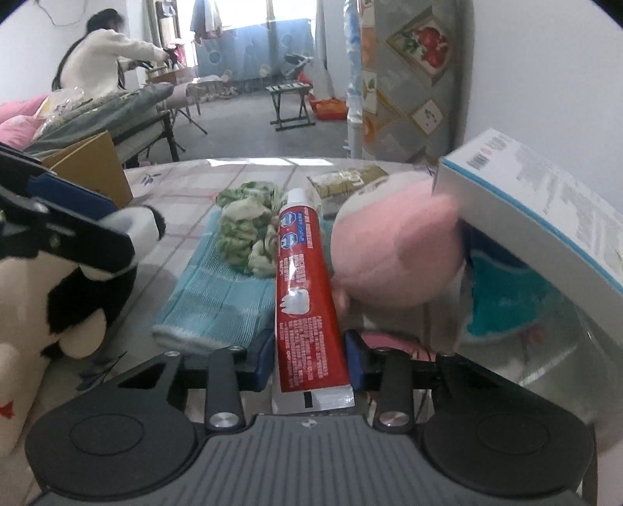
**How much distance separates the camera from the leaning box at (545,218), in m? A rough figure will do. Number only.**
0.08

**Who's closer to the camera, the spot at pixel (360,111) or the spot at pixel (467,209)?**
spot at pixel (467,209)

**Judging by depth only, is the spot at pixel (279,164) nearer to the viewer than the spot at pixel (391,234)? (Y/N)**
N

